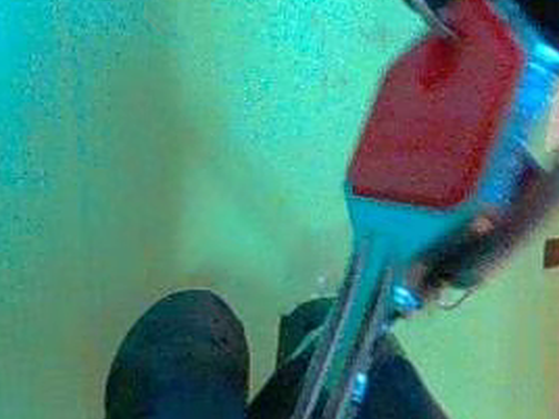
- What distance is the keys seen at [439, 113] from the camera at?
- about 79 millimeters
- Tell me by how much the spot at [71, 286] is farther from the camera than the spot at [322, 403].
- about 121 millimeters
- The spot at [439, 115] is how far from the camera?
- about 79 millimeters
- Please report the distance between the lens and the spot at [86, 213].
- about 196 millimeters
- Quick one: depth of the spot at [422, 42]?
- about 82 millimeters
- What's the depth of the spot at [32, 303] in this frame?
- about 182 millimeters
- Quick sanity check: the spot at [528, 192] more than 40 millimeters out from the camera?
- yes
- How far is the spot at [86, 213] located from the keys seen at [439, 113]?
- about 131 millimeters
